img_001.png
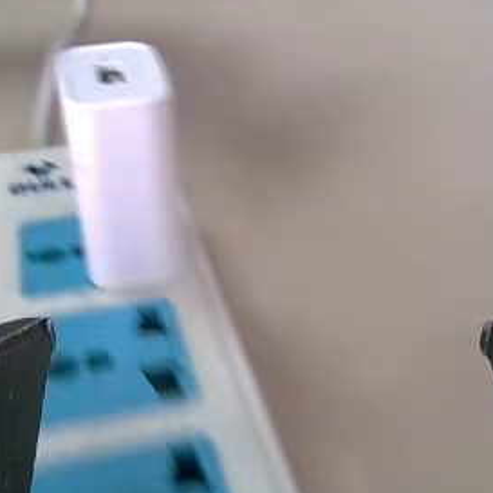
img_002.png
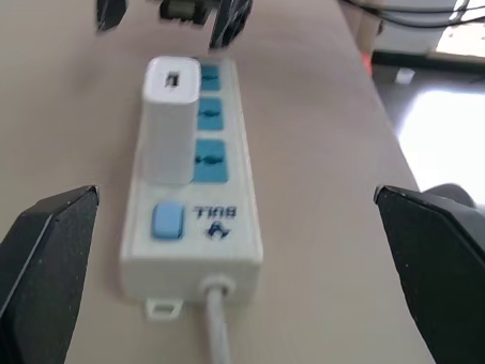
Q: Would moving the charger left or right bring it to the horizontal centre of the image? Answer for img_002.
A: Right.
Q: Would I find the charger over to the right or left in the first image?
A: Left.
